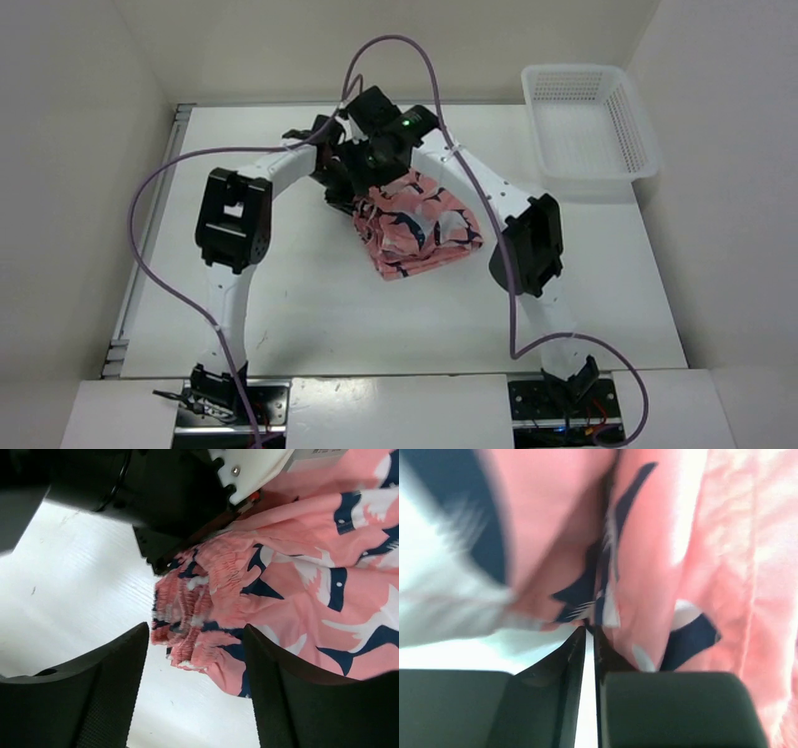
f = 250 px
Measured only along the gripper's pointing direction, how far away from the fingertips is the gathered waistband @ column 192, row 604? Use cm.
Answer:
5.5 cm
how far is the gathered waistband @ column 192, row 604 off the gripper centerline, left or right? Use cm.
Answer:
0.5 cm to the left
